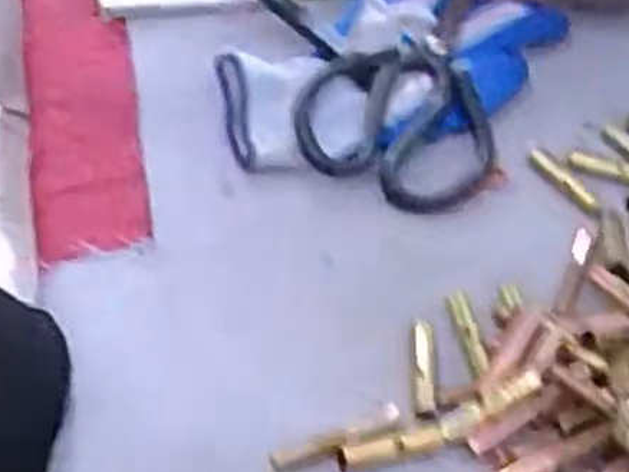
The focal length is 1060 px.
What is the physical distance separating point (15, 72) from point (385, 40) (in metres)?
0.716

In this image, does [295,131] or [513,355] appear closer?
[513,355]

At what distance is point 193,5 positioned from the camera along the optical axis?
575mm

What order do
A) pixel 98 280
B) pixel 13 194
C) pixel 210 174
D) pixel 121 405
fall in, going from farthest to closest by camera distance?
pixel 13 194 > pixel 210 174 > pixel 98 280 > pixel 121 405

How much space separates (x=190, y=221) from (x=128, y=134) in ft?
0.209

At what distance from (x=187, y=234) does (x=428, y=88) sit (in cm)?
15.0

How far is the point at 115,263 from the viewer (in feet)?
1.493

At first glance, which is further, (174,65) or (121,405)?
(174,65)

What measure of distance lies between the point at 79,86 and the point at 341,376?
0.221m

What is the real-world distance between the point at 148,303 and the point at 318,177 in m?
0.106

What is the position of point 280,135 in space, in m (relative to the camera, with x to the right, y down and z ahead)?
(-0.017, -0.049, 0.518)

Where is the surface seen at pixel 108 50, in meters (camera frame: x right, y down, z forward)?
(-0.108, -0.097, 0.555)

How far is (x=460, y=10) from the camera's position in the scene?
1.895 feet

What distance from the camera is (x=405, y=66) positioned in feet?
1.771

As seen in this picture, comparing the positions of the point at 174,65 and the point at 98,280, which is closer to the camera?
the point at 98,280

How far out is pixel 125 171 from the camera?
19.37 inches

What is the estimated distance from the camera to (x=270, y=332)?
1.419 ft

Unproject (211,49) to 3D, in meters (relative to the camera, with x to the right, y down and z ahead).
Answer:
(-0.054, -0.097, 0.552)

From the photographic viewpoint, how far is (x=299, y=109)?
0.527m

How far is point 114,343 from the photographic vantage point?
16.57 inches

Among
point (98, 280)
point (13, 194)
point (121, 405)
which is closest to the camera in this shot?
point (121, 405)

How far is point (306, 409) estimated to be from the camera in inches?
16.00

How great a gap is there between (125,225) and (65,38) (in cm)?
14.9
